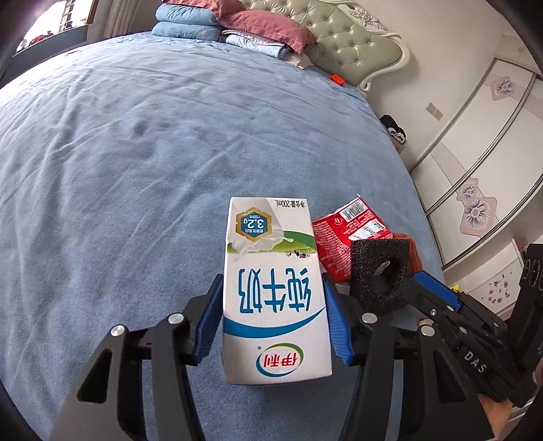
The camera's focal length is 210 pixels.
Q1. Tell me the distance between the camera and the spot at (207, 154). Use a full sentence.
A1. The camera depth at the spot at (207, 154) is 0.21 m.

Q2. The spot at (129, 97) — depth? Use a full sentence.
A2. The camera's distance to the spot at (129, 97) comes out to 0.23 m.

Q3. How much distance lies between the spot at (427, 264) and the spot at (172, 306), point to point? Reply in plain English.
A3. Straight-line distance, the spot at (427, 264) to the spot at (172, 306): 0.36 m.

Q4. Given the spot at (172, 306) and the spot at (437, 216), return the one farther from the camera. Use a full sentence.
A4. Between the spot at (172, 306) and the spot at (437, 216), the one lying at greater depth is the spot at (437, 216).

